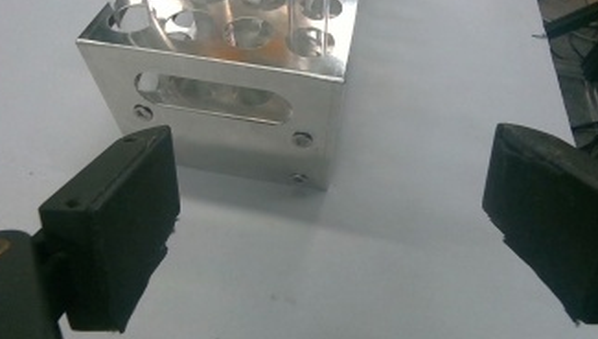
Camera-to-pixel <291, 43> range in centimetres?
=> I'd say 14.9 centimeters.
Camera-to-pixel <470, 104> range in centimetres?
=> I'd say 23.7 centimeters.
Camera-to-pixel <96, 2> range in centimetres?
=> I'd say 28.3 centimeters.
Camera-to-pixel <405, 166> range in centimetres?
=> I'd say 20.8 centimeters.
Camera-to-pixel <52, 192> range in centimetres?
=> I'd say 19.3 centimeters.
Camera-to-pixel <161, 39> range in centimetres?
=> I'd say 14.9 centimeters.
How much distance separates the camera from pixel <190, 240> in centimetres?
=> That's 18.1 centimeters.
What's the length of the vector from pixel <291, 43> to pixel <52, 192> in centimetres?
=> ~13.7 centimeters
